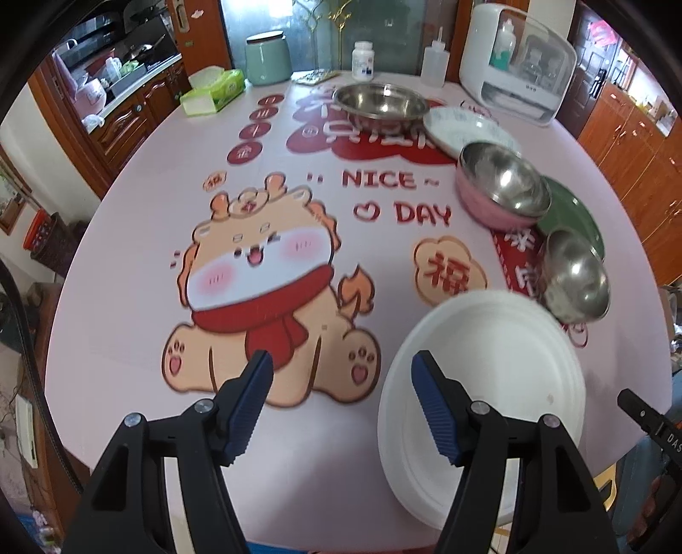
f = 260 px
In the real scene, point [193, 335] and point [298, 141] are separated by 30.6 cm, point to point.
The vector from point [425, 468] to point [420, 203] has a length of 27.9 cm.
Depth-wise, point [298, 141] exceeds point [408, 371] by 15.8 cm.
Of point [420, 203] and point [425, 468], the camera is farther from point [420, 203].
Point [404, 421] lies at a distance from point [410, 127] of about 40.0 cm.
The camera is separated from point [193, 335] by 22.4 cm.
